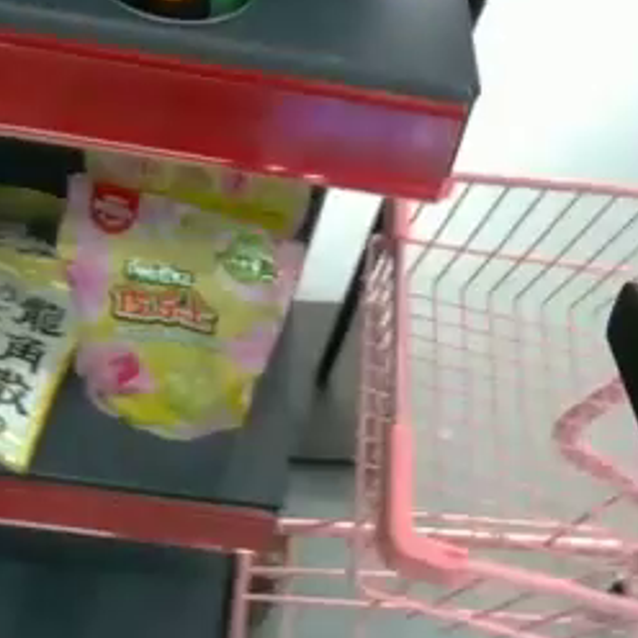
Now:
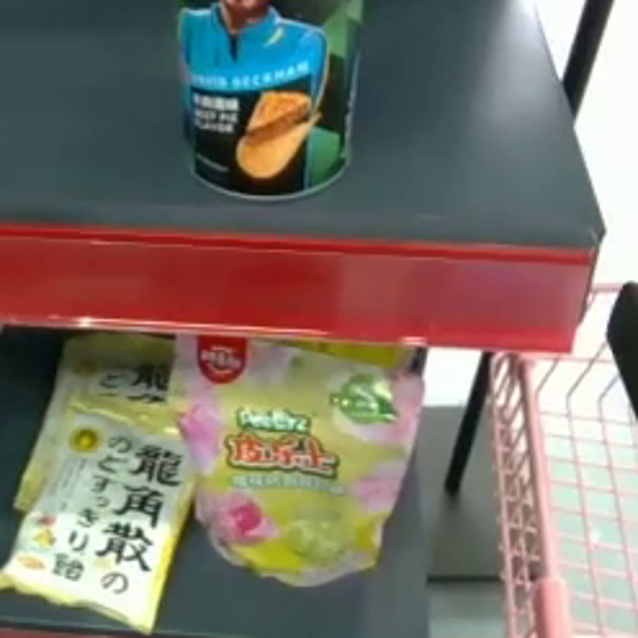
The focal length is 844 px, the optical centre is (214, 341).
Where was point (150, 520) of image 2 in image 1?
[30, 367]
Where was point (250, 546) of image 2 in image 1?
[126, 397]
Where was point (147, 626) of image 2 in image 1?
[22, 466]
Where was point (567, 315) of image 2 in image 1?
[439, 166]
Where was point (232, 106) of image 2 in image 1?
out of view
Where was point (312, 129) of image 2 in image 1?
out of view
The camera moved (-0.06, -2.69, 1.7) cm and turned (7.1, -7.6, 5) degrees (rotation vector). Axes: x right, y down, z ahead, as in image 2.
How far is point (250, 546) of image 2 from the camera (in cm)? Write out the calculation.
In image 1: (126, 397)
Lens distortion: small
Corrected for the turn = (126, 397) rotated by (-7.1, 7.6, -5) degrees = (248, 506)
Disparity in y = 506 − 546 = -40 px
Pixels from centre = 506 − 341 = 165 px
Depth = (focal length × move down − pixels from centre × move ahead) ÷ disparity = (844 × (-2.69) − 165 × 1.7) ÷ (-40) = (-2270.36 − 280.5) ÷ (-40) = -2550.86 ÷ (-40) = 63.8 cm
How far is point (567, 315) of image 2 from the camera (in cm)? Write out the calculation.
In image 1: (439, 166)
Lens distortion: small
Corrected for the turn = (439, 166) rotated by (-7.1, 7.6, -5) degrees = (546, 243)
Disparity in y = 243 − 315 = -72 px
Pixels from centre = 243 − 341 = -98 px
Depth = (focal length × move down − pixels from centre × move ahead) ÷ disparity = (844 × (-2.69) − (-98) × 1.7) ÷ (-72) = (-2270.36 − (-166.6)) ÷ (-72) = -2103.76 ÷ (-72) = 29.2 cm
